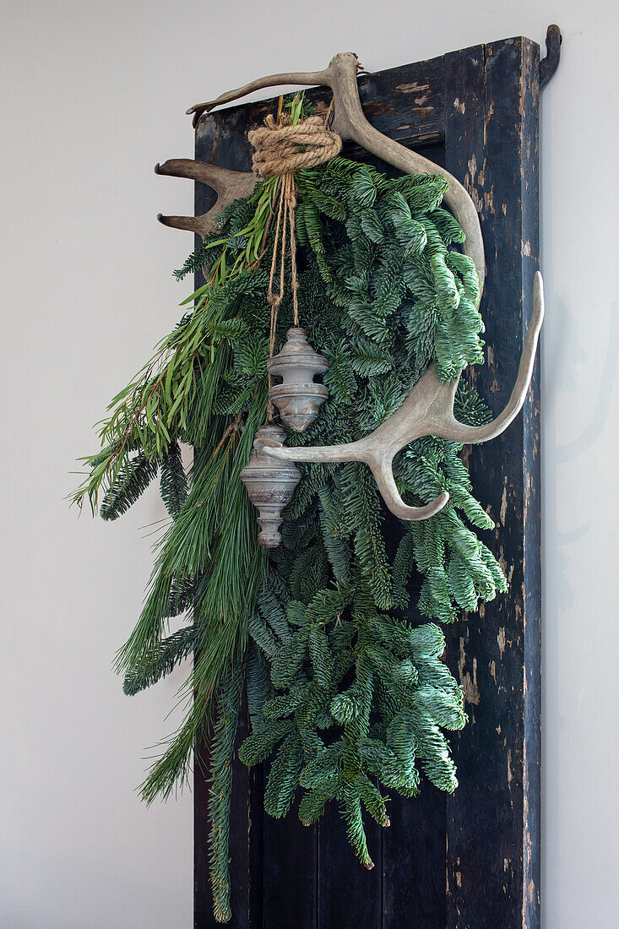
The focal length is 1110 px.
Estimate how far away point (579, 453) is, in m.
1.31
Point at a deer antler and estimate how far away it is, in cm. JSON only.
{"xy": [428, 387], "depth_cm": 121.3}
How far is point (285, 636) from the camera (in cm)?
132.3
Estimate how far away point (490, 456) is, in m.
1.29
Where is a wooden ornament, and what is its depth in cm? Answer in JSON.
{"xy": [269, 485], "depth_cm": 125.5}
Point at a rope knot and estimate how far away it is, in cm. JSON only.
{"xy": [292, 146], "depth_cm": 127.3}
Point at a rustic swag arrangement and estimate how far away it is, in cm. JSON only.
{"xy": [315, 469], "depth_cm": 129.2}
